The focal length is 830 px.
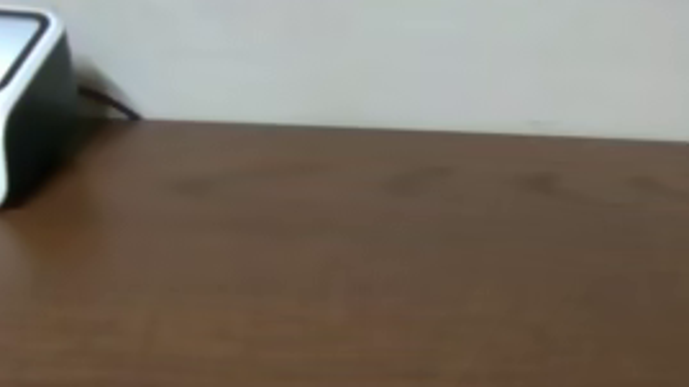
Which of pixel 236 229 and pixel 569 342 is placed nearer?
pixel 569 342

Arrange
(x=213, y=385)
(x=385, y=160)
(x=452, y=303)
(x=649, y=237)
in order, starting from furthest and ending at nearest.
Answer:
(x=385, y=160) → (x=649, y=237) → (x=452, y=303) → (x=213, y=385)

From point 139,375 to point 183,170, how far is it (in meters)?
0.207

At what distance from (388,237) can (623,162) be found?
20.1 cm

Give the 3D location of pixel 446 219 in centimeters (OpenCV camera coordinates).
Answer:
(6.4, 1.6, 50.3)

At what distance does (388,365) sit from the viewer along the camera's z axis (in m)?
0.380

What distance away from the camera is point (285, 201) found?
523 mm

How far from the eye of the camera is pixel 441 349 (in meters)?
0.389

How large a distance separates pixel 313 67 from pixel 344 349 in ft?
0.899

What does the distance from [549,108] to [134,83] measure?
0.303 metres

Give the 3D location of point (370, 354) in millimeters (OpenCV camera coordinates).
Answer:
(13, 76, 386)

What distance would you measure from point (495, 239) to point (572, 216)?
6.0cm

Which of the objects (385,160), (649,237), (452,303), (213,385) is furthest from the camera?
(385,160)

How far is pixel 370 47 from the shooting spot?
601 millimetres

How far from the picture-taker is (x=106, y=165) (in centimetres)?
56.8

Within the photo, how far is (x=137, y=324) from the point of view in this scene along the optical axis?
411 mm

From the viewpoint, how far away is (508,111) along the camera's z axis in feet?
2.015

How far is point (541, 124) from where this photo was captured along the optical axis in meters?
0.616

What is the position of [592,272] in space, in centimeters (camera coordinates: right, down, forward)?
(13.9, 4.4, 44.9)

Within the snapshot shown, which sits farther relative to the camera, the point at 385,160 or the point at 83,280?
the point at 385,160

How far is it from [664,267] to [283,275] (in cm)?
21.3

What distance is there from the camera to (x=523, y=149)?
0.593 metres

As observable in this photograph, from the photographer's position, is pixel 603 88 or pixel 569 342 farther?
pixel 603 88
